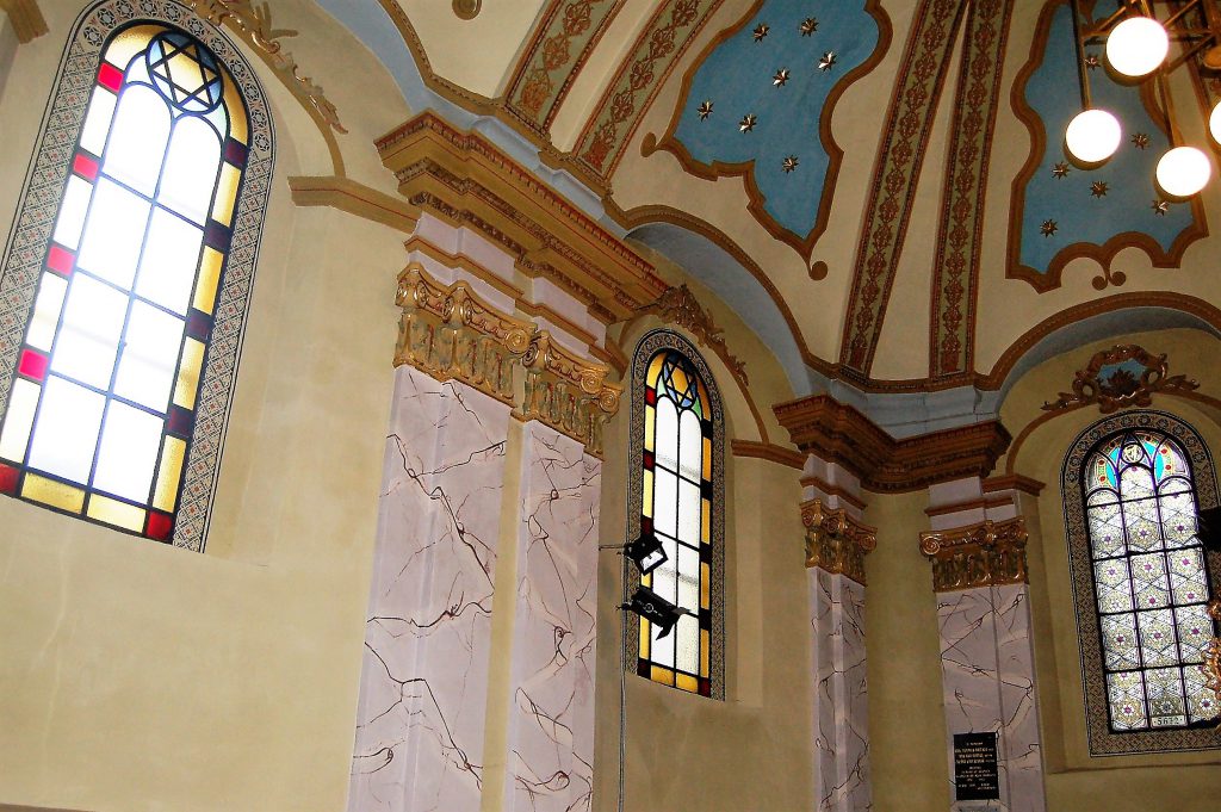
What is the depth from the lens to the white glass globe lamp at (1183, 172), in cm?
590.2
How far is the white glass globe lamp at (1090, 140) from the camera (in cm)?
592.2
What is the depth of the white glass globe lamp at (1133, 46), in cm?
544.1
